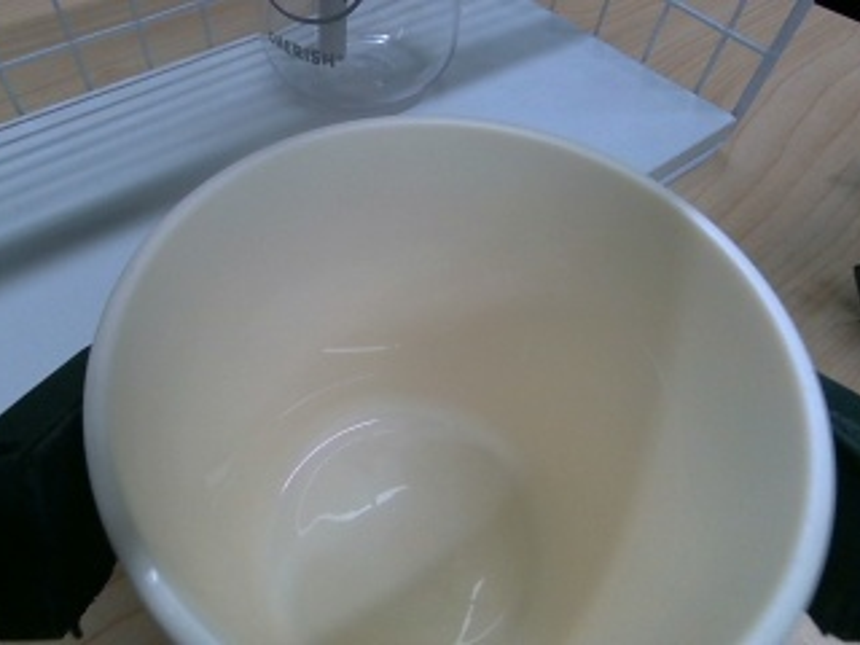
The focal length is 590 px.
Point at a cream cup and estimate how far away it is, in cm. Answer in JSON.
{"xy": [458, 391], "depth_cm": 12.6}
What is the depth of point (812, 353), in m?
0.17
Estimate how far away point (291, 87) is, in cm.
21.5
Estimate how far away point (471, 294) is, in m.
0.11
